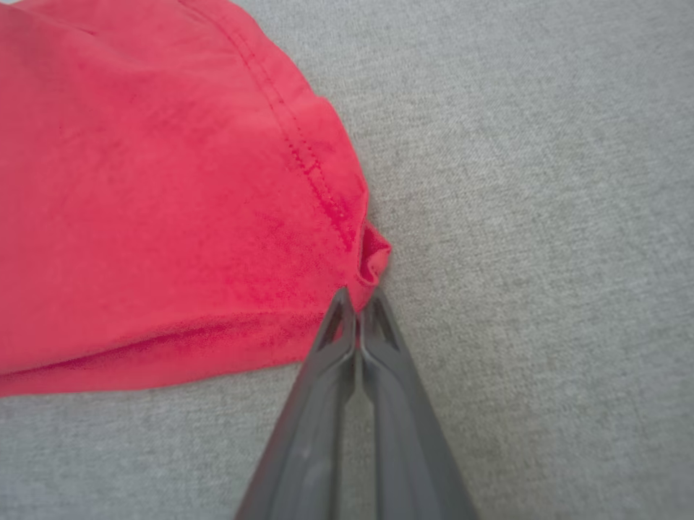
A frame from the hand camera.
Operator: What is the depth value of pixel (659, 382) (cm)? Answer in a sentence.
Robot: Seen from the camera, pixel (659, 382) lies at a depth of 7.3 cm.
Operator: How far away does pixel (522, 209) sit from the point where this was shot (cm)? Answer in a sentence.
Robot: Pixel (522, 209) has a depth from the camera of 10.1 cm.
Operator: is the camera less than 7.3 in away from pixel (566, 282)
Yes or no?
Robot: yes
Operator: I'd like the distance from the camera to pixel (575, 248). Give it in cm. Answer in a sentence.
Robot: Relative to the camera, pixel (575, 248) sits at a depth of 9.2 cm.
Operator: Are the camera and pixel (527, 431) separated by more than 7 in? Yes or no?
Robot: no
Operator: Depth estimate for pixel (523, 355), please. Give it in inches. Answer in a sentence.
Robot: The range from the camera to pixel (523, 355) is 3.3 in.
